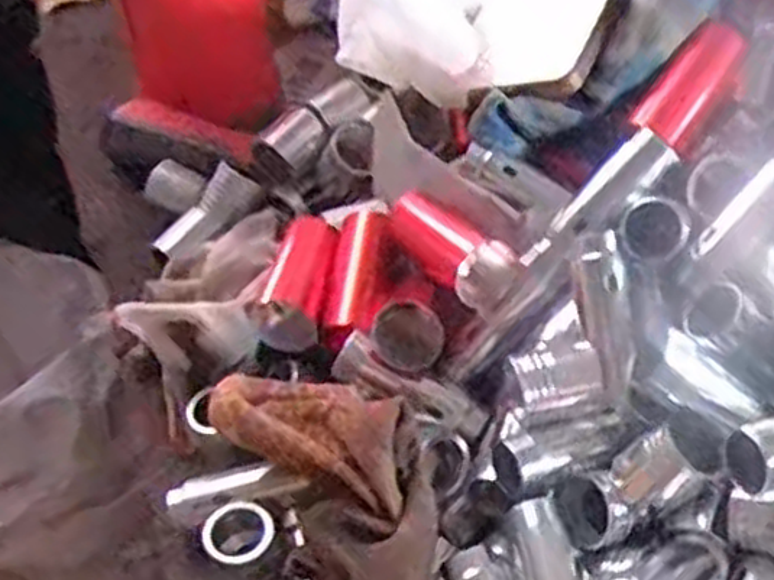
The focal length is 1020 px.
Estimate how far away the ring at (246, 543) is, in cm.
41.8
